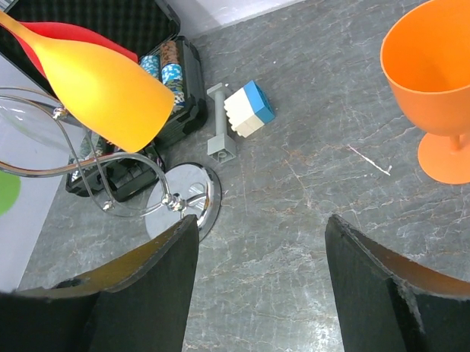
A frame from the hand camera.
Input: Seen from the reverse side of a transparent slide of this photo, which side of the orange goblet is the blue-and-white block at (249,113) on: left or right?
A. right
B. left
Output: A.
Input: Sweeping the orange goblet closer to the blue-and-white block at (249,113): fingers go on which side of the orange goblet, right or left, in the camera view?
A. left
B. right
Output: B.
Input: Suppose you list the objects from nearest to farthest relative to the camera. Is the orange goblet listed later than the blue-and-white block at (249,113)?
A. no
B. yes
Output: A.
